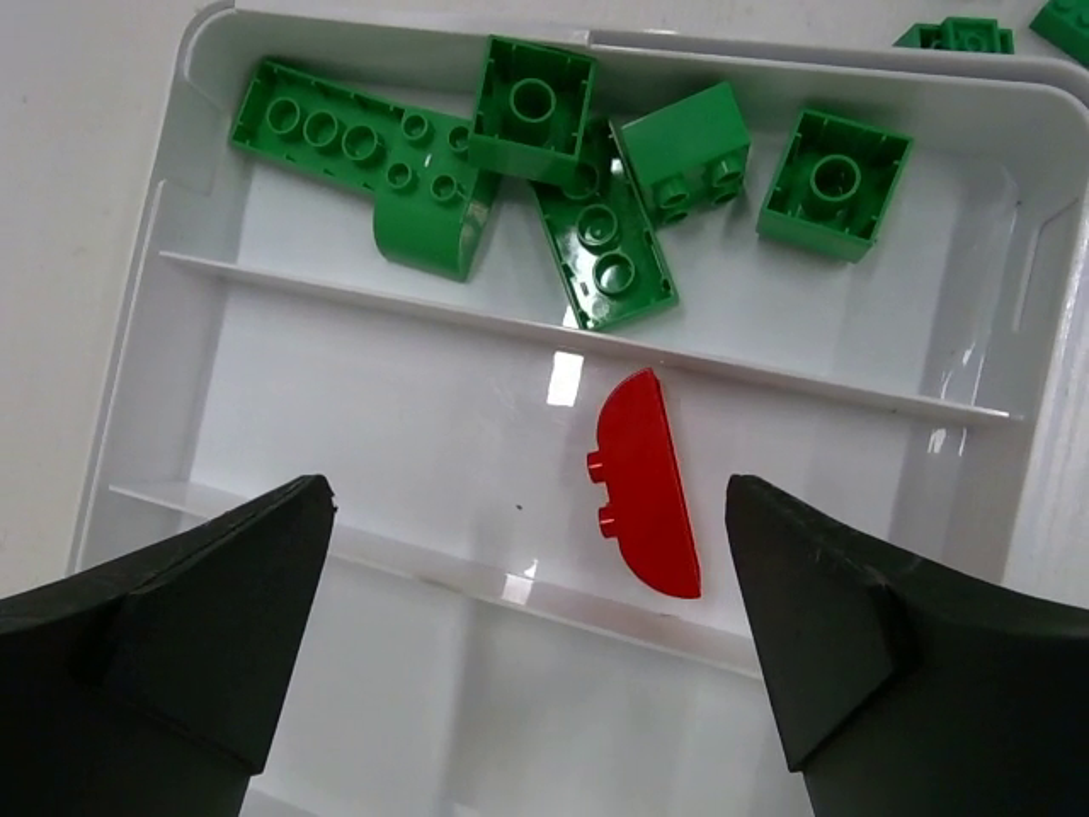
[request] How much distance separates the camera from the small green brick at x=686, y=152? No need to be exact. Spell it out.
[reply] One hundred eighty-three millimetres
[request] How wide does the hand have to open to take the small green brick at x=686, y=152? No need to be exact. Spell it out.
[reply] Thirty-two millimetres
[request] Looking at the green lego at x=841, y=165, how wide is it? No need to be exact. Spell it out.
[reply] Thirty-two millimetres
[request] Depth to the green lego at x=841, y=165, please. No need to be exact. Spell it out.
[reply] One hundred eighty-five millimetres
